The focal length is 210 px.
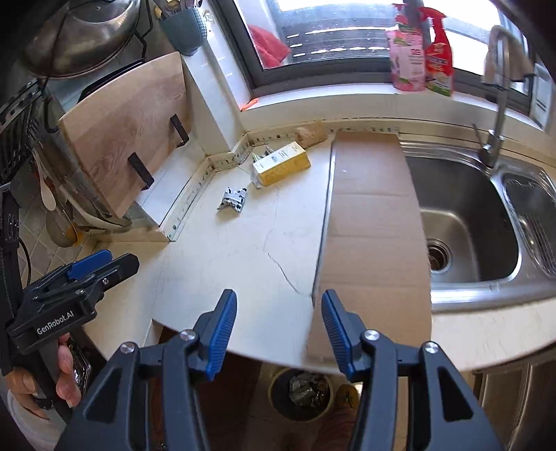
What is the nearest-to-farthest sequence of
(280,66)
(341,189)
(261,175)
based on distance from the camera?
(341,189) < (261,175) < (280,66)

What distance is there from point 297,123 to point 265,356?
546mm

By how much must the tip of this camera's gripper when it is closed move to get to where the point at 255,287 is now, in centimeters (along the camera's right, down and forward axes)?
(-3.8, 3.8, 19.0)

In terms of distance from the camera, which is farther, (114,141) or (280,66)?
(280,66)

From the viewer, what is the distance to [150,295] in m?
0.372

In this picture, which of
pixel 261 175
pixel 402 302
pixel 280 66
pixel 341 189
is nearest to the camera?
pixel 402 302

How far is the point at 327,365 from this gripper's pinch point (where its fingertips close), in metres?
0.164

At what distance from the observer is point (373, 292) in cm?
25.3

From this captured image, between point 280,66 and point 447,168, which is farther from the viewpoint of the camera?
point 280,66

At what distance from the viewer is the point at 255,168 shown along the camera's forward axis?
0.438 m

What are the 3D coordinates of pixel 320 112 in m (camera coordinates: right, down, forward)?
(0.109, -0.330, 0.482)

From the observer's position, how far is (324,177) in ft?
1.374

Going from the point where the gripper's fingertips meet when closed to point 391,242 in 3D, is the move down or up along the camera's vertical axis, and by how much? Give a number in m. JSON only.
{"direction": "up", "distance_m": 0.030}

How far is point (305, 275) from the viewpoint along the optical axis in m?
0.307

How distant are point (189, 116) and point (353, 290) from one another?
516 mm

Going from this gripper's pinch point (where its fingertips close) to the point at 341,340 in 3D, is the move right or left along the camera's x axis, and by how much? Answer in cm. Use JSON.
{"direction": "right", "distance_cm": 2.5}

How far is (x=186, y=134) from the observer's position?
0.413m

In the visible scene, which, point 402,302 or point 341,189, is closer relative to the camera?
point 402,302

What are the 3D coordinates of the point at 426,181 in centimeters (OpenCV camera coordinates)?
(38.3, -14.8, 44.3)

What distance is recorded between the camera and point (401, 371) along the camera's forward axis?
0.062 meters

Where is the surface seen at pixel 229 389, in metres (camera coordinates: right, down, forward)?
(-0.181, 0.555, 0.626)

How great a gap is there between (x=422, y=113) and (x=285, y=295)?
0.550 meters

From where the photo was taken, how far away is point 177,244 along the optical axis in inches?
17.02

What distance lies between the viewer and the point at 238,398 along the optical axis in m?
0.677

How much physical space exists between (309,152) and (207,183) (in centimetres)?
27.9

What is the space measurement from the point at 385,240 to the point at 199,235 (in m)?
0.353

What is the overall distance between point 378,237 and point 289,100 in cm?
42.2
